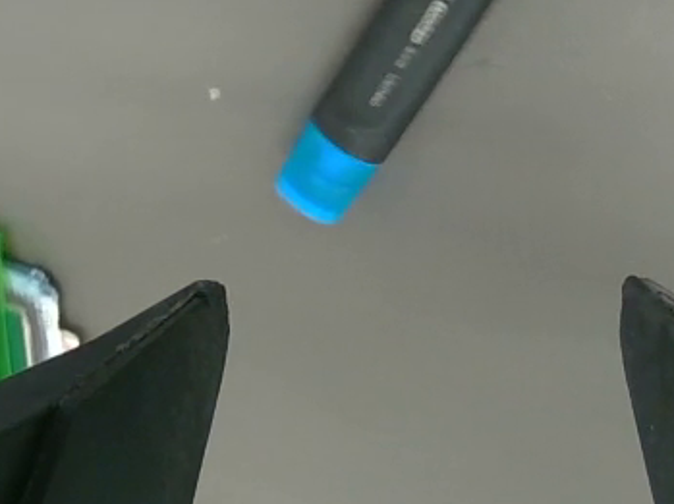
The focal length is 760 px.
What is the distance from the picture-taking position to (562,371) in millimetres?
285

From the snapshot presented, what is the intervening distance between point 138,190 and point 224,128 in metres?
0.06

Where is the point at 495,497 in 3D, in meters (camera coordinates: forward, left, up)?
(0.353, -0.074, -0.114)

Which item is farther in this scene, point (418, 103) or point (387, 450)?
point (387, 450)

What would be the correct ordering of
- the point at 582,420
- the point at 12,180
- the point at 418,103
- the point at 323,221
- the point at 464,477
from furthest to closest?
the point at 464,477 > the point at 12,180 > the point at 582,420 > the point at 323,221 > the point at 418,103

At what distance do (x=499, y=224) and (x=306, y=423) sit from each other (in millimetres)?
161

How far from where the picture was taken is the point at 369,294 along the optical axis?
294 millimetres

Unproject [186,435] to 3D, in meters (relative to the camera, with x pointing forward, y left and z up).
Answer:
(0.130, 0.025, -0.030)

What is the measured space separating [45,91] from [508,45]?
0.17m

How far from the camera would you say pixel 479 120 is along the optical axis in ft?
0.75

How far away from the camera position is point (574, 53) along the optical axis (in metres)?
0.20

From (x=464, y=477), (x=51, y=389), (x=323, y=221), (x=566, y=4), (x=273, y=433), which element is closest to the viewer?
(x=51, y=389)

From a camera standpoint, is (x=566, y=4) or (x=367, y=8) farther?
(x=367, y=8)

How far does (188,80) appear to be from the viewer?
258 millimetres

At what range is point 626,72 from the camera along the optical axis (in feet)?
0.66

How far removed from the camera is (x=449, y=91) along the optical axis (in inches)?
8.86

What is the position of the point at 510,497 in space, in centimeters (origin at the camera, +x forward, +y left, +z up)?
(34.9, -8.1, -11.3)

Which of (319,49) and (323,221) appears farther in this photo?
(323,221)

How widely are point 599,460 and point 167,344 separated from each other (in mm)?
245

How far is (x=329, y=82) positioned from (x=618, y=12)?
0.298ft

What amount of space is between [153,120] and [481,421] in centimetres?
18.0

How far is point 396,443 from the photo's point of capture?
351mm

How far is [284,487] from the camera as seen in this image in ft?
1.35
